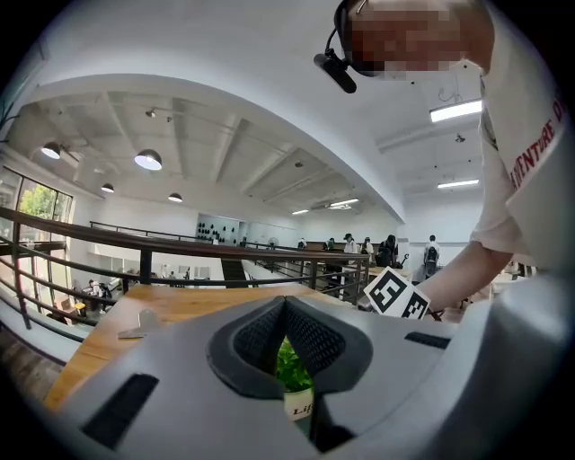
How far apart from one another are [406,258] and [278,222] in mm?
5361

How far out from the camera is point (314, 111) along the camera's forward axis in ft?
4.406

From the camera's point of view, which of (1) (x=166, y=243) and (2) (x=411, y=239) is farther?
(2) (x=411, y=239)

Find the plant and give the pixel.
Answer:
[292, 368]

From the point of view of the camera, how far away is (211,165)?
434.0cm

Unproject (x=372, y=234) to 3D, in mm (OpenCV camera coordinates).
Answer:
(3426, 183, 4846)

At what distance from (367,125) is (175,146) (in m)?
5.067

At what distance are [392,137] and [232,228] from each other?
6587mm

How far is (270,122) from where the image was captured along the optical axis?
1076 millimetres

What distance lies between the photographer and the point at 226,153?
3.719m

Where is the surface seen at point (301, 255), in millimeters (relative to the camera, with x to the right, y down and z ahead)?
(133, 218, 1148)

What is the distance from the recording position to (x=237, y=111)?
94.1cm

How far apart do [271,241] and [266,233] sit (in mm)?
422

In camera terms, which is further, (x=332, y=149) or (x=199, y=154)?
(x=199, y=154)

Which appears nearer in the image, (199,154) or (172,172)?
(199,154)

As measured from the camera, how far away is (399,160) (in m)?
2.796

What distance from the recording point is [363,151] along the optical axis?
2069mm

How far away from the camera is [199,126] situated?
2.573m
